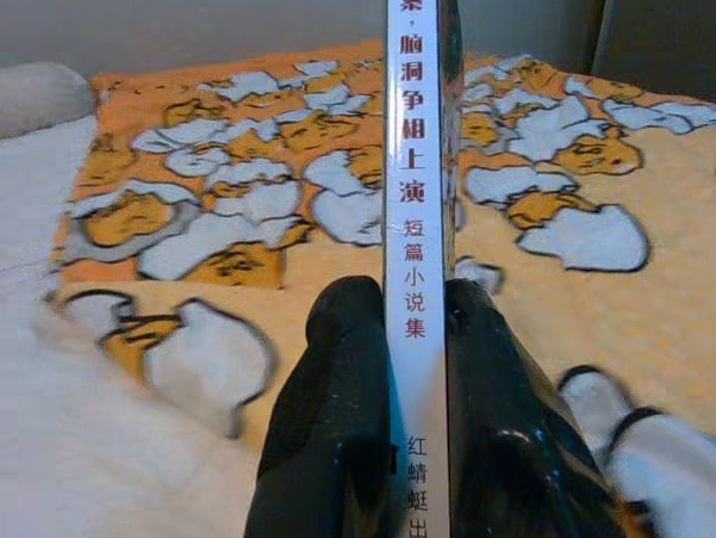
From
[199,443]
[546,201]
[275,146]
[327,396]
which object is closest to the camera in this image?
[327,396]

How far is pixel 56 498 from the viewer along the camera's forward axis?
314 mm

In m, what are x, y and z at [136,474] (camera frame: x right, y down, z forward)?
(-0.145, 0.134, 0.321)

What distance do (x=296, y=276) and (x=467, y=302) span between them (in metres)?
0.394

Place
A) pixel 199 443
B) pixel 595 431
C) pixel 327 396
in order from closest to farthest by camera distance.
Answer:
1. pixel 327 396
2. pixel 595 431
3. pixel 199 443

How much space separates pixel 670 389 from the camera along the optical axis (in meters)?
0.330

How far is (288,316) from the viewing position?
1.265ft

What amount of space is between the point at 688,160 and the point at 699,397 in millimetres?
392

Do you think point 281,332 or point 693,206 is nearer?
point 281,332

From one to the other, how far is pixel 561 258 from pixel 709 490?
0.252 m

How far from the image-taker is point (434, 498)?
7.4cm

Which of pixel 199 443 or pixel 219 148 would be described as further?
pixel 219 148

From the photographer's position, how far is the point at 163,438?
341 mm

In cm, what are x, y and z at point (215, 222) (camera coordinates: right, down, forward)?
(-16.6, -5.4, 56.8)

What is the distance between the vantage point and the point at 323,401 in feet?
0.215

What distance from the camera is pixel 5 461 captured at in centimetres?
33.9

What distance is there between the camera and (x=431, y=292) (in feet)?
0.268

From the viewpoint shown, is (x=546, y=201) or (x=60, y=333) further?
(x=546, y=201)

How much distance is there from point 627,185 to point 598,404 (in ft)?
1.195

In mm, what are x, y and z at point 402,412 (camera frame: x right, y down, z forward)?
(7, 23, 77)

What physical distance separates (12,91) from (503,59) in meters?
0.977

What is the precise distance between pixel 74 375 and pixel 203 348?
125 millimetres

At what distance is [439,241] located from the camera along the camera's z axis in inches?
3.33
